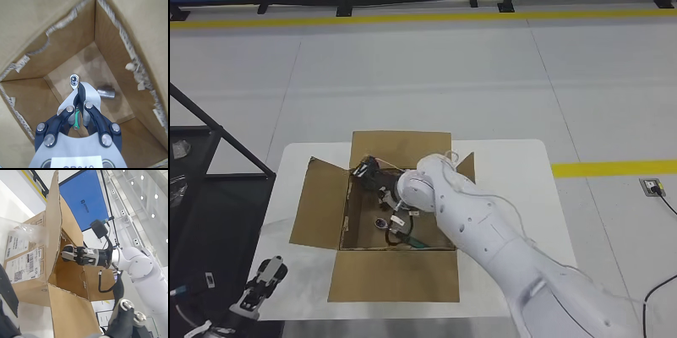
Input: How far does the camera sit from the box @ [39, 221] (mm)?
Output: 333
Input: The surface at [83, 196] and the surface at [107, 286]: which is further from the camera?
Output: surface at [83, 196]
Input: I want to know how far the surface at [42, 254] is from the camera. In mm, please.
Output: 275
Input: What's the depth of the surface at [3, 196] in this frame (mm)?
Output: 408
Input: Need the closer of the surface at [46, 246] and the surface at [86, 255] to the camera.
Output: surface at [46, 246]
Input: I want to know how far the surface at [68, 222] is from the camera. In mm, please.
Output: 481
